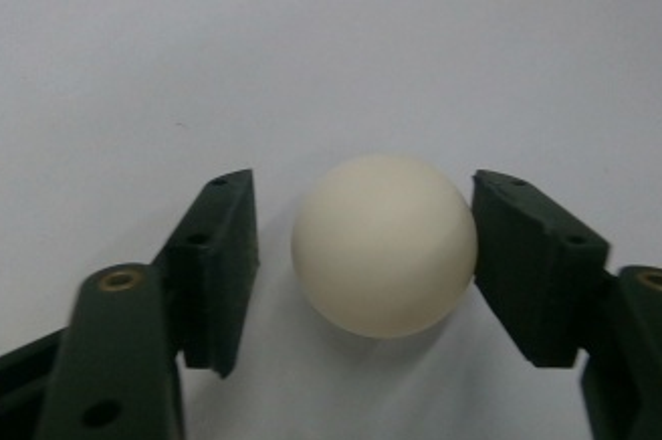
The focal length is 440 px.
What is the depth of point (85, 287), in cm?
6.4
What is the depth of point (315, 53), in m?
0.140
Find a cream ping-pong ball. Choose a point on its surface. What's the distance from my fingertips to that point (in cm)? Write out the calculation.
Where the fingertips would meet: at (354, 223), depth ≈ 10.8 cm
Cream ping-pong ball: at (384, 245), depth ≈ 7.9 cm
Forward = object depth - fingertip depth = 7.9 - 10.8 = -2.9 cm
Right of the fingertips ≈ 0.4 cm
Down from the fingertips ≈ 0.5 cm
Distance = sqrt(forward^2 + right^2 + down^2) = sqrt((-2.9)^2 + 0.4^2 + 0.5^2) = 3.0 cm
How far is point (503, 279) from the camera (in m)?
0.083
